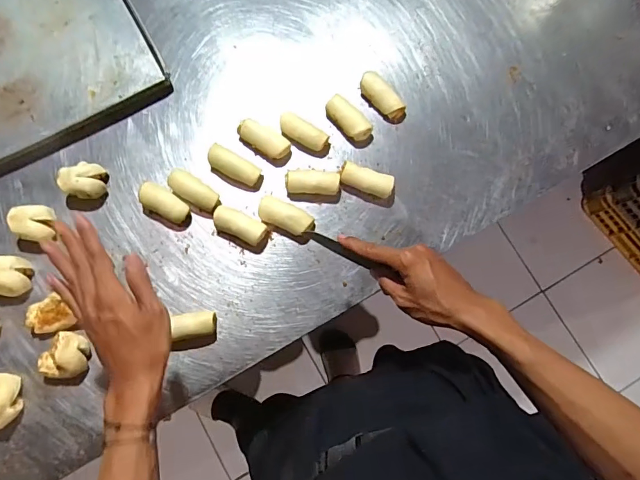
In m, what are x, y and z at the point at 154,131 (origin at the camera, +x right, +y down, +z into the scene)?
(-0.263, -0.173, 0.667)

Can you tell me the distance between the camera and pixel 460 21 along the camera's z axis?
723 mm

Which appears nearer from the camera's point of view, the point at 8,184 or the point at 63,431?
the point at 63,431

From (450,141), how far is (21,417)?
748 millimetres

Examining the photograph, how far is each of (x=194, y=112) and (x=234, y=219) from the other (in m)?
0.201

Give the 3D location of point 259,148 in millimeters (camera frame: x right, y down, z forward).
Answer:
(-93, -140, 643)

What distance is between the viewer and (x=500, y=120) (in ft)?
2.231

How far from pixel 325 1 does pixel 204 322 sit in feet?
1.862

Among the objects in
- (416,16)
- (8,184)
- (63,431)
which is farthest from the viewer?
(416,16)

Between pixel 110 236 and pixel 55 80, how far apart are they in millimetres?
283

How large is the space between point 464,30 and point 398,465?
2.261ft

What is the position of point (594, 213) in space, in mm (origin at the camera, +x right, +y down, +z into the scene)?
(962, -94, 1468)

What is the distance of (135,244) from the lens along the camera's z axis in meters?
0.632

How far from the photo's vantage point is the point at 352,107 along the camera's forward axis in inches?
25.67

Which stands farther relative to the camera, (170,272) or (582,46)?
(582,46)

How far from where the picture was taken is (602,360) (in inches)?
69.47

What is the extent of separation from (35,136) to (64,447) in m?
0.469

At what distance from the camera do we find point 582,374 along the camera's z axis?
0.406 m

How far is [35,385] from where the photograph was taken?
583 mm

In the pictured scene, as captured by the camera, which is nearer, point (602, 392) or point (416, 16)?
point (602, 392)

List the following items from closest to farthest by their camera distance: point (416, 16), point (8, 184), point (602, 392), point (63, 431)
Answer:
point (602, 392) → point (63, 431) → point (8, 184) → point (416, 16)

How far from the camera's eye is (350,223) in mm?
639

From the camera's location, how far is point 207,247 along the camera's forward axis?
24.88 inches
